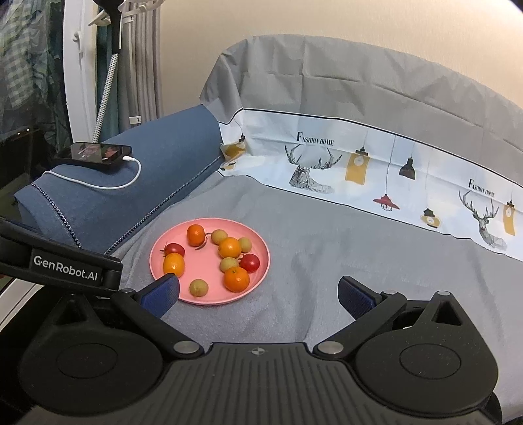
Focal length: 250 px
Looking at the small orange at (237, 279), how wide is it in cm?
3.8 cm

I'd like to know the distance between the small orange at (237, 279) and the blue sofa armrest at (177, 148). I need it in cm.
33.3 cm

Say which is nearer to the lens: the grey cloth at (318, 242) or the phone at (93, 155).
the phone

